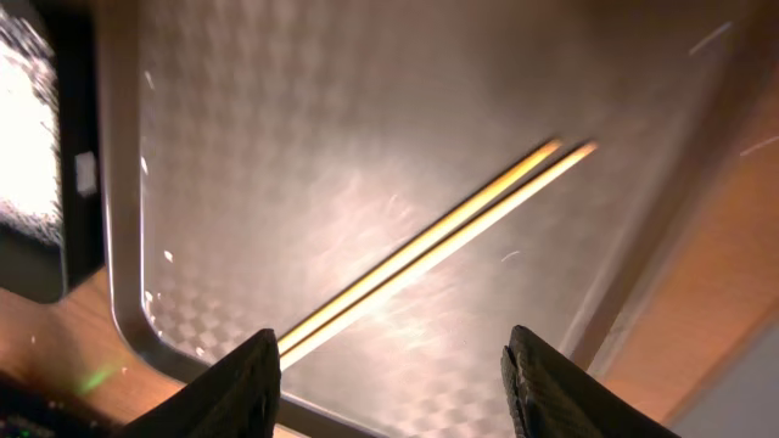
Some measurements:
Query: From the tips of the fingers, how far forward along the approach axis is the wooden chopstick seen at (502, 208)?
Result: 108 millimeters
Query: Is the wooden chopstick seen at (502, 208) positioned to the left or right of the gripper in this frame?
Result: right
